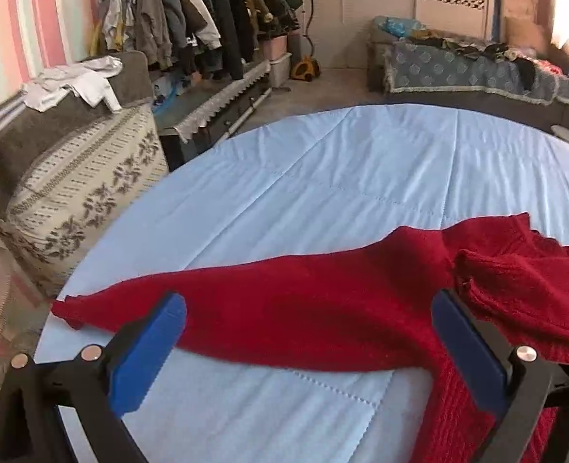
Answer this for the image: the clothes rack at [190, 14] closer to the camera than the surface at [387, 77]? Yes.
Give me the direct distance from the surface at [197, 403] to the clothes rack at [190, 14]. ~150.3 centimeters
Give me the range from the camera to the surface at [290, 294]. It's roughly 27.2 centimeters from the lens.
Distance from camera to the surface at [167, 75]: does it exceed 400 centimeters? No.
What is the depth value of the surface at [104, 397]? It's 5.4 centimeters away.
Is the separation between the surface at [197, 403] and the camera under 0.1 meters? No.
